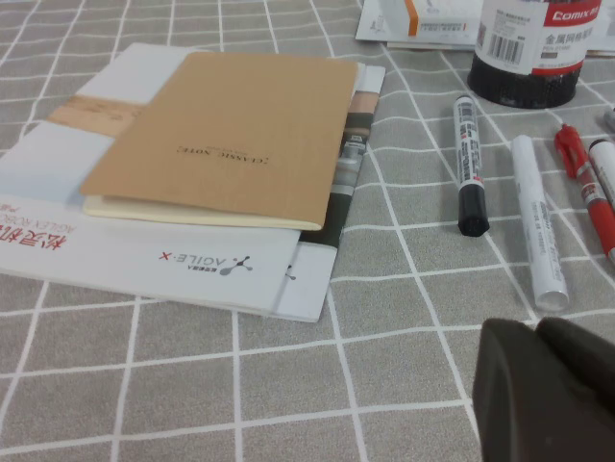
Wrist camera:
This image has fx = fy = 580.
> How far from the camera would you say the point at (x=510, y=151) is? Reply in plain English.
The image puts the point at (x=510, y=151) at a depth of 399mm.
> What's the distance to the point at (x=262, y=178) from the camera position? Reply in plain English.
The depth at the point at (x=262, y=178) is 353mm.
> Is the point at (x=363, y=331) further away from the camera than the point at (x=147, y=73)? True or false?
False.
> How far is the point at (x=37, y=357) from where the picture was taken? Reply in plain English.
The point at (x=37, y=357) appears at a camera distance of 275mm.
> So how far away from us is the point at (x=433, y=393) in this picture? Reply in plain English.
The point at (x=433, y=393) appears at a camera distance of 255mm.
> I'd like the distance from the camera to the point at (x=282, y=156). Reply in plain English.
Relative to the camera, the point at (x=282, y=156) sits at a depth of 371mm.
